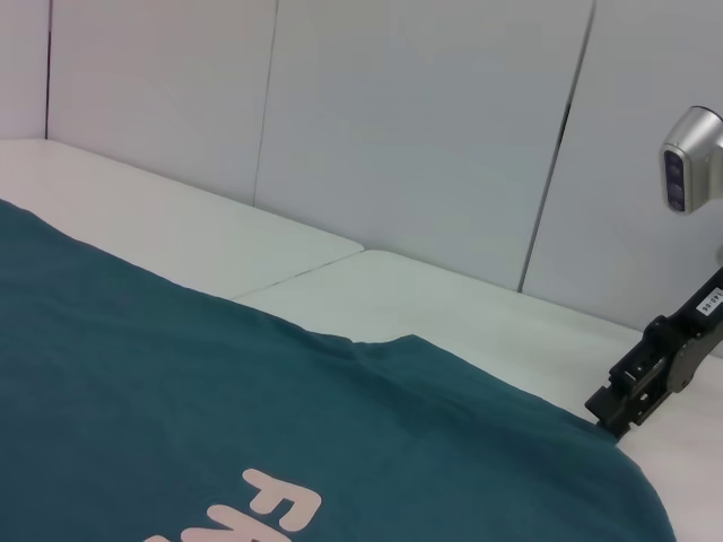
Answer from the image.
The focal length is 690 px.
Of pixel (557,241) and pixel (551,353), the camera is farther from pixel (557,241).
The z-distance from the camera to pixel (568,495) is 41.3 centimeters.
The camera sees pixel (114,122) at a depth of 104.4 centimeters.
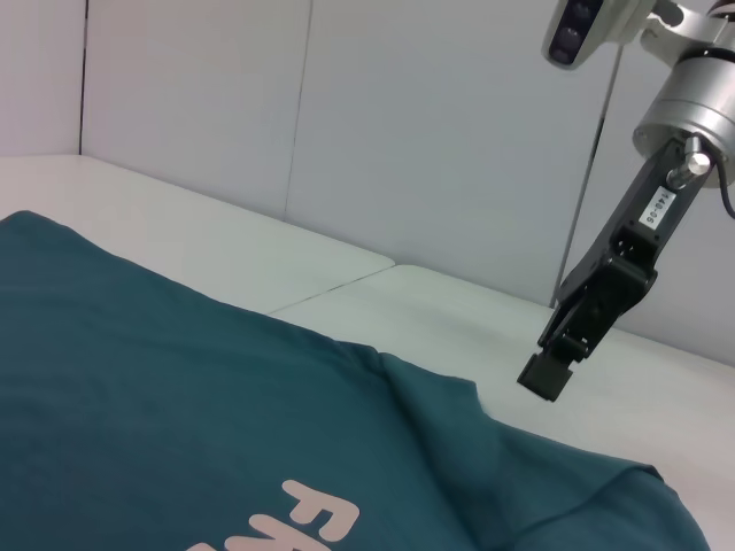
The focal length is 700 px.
Of pixel (566,503) and pixel (728,491), the camera is farther from pixel (728,491).
The z-distance from the camera to pixel (193,318) is 58.7 centimeters.
The camera sees pixel (559,141) at a depth of 78.2 centimeters.
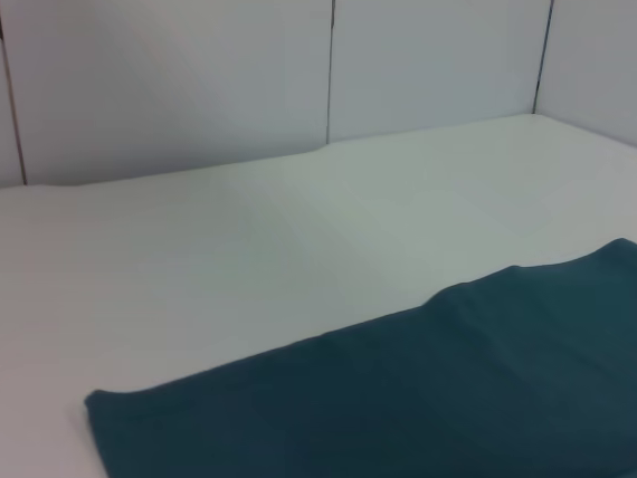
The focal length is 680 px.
Of pixel (39,307) and pixel (43,163), the camera is farther from pixel (43,163).
The z-distance from the camera to pixel (60,311) is 54.6 centimeters.
The camera sees pixel (609,111) at a depth of 101.6 centimeters.
